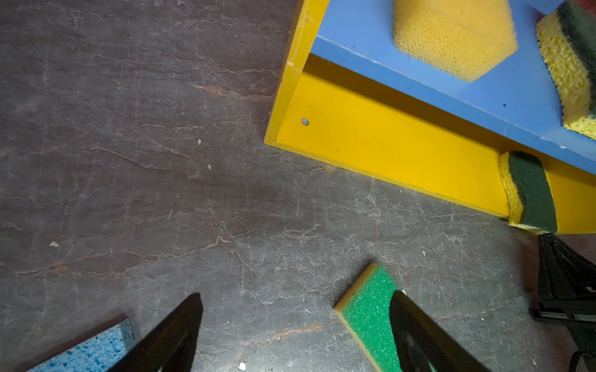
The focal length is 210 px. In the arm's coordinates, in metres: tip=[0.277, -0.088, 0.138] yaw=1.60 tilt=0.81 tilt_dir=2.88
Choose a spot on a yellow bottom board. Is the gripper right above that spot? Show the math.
Yellow bottom board: at (375, 132)
Where the gripper would land: (259, 275)
Gap right in the image ≈ 0.148 m
Gap up in the image ≈ 0.167 m
Image right, in the arm's axes = (cos(yaw), sin(yaw)) = (cos(1.60), sin(1.60)) = (-0.029, 1.000)
Image up, in the arm's axes = (-sin(yaw), cos(yaw)) = (-1.000, -0.029)
Move = gap right × image right + gap up × image up = 0.148 × (-0.029, 1.000) + 0.167 × (-1.000, -0.029) = (-0.171, 0.143) m
New position = tip + move = (0.277, -0.088) + (-0.171, 0.143) = (0.106, 0.055) m
Length of the move = √((-0.171)² + 0.143²) = 0.223 m
Lined up (within 0.02 m)? 0.223 ≥ 0.02, so no
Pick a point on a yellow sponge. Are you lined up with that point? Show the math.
Yellow sponge: at (458, 35)
Where the gripper would land: (259, 275)
Gap right in the image ≈ 0.088 m
Gap up in the image ≈ 0.133 m
Image right, in the arm's axes = (cos(yaw), sin(yaw)) = (cos(1.60), sin(1.60)) = (-0.029, 1.000)
Image up, in the arm's axes = (-sin(yaw), cos(yaw)) = (-1.000, -0.029)
Move = gap right × image right + gap up × image up = 0.088 × (-0.029, 1.000) + 0.133 × (-1.000, -0.029) = (-0.136, 0.084) m
New position = tip + move = (0.277, -0.088) + (-0.136, 0.084) = (0.141, -0.004) m
Length of the move = √((-0.136)² + 0.084²) = 0.160 m
Lined up (within 0.02 m)? 0.160 ≥ 0.02, so no
